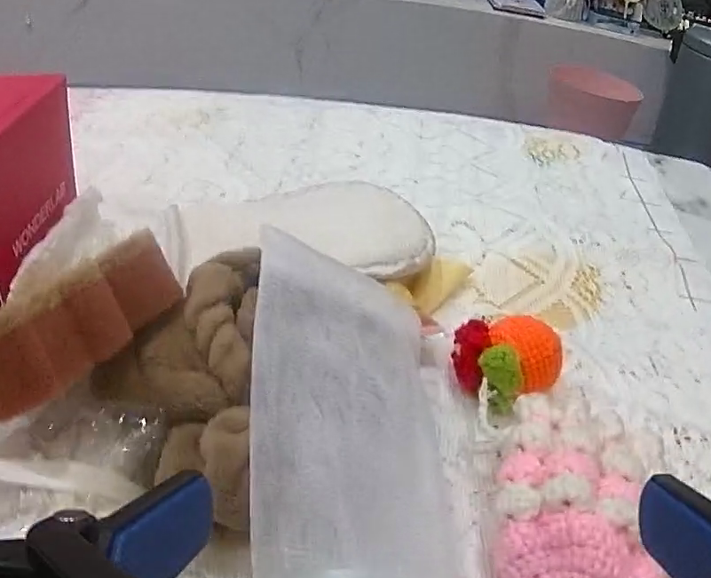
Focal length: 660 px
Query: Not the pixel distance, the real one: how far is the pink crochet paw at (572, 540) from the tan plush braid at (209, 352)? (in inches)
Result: approximately 5.7 in
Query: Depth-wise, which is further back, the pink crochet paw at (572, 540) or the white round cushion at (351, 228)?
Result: the white round cushion
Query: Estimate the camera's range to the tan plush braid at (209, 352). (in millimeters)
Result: approximately 245 mm
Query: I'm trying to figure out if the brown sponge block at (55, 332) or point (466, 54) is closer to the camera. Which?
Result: the brown sponge block at (55, 332)
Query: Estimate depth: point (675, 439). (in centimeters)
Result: approximately 29.3 cm
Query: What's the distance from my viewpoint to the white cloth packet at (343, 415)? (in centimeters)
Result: approximately 22.2 cm
